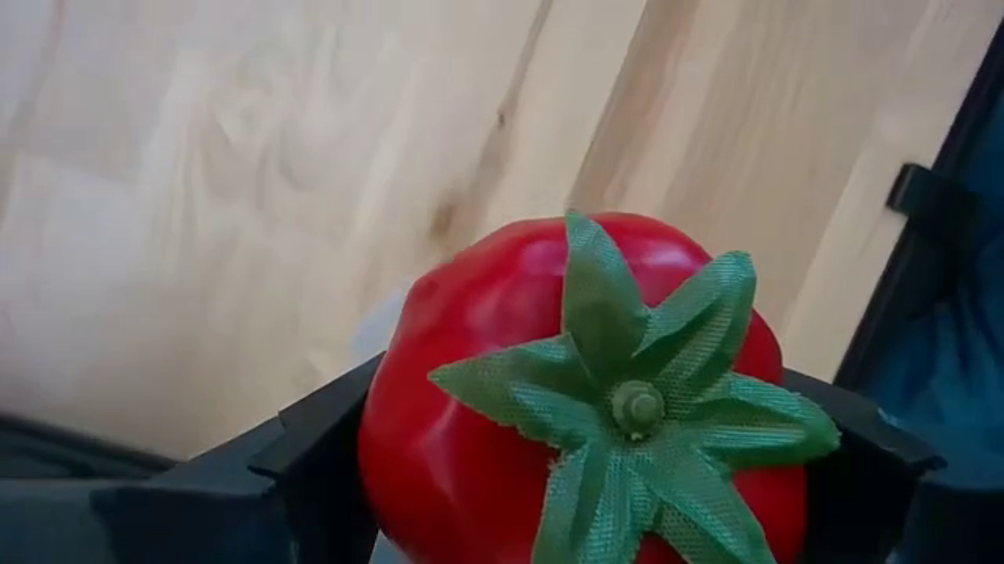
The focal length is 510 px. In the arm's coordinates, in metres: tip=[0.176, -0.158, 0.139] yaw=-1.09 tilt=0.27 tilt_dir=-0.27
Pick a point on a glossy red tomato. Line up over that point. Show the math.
Glossy red tomato: at (581, 394)
Going straight down, the gripper lands at: (553, 375)
Gap right in the image ≈ -0.009 m (measured in the arm's xy plane; from this camera angle, the point appears right of the landing spot)
Gap up in the image ≈ 0.011 m (measured in the arm's xy plane; from this camera angle, the point appears below the landing spot)
Image right, in the arm's axes = (cos(yaw), sin(yaw)) = (cos(-1.09), sin(-1.09)) = (0.462, -0.887)
Image up, in the arm's axes = (-sin(yaw), cos(yaw)) = (0.887, 0.462)
Move = gap right × image right + gap up × image up = -0.009 × (0.462, -0.887) + 0.011 × (0.887, 0.462) = (0.006, 0.013) m
New position = tip + move = (0.176, -0.158) + (0.006, 0.013) = (0.182, -0.145) m
Length of the move = √(0.006² + 0.013²) = 0.014 m
Lined up before moving (within 0.02 m)? 0.014 < 0.02, so yes
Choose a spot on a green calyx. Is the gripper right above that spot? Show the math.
Green calyx: at (636, 406)
Going straight down, the gripper lands at: (553, 375)
Gap right in the image ≈ -0.003 m
Gap up in the image ≈ 0.010 m (measured in the arm's xy plane; from this camera angle, the point appears below the landing spot)
Image right, in the arm's axes = (cos(yaw), sin(yaw)) = (cos(-1.09), sin(-1.09)) = (0.462, -0.887)
Image up, in the arm's axes = (-sin(yaw), cos(yaw)) = (0.887, 0.462)
Move = gap right × image right + gap up × image up = -0.003 × (0.462, -0.887) + 0.010 × (0.887, 0.462) = (0.007, 0.007) m
New position = tip + move = (0.176, -0.158) + (0.007, 0.007) = (0.183, -0.151) m
Length of the move = √(0.007² + 0.007²) = 0.010 m
Lined up (within 0.02 m)? 0.010 < 0.02, so yes
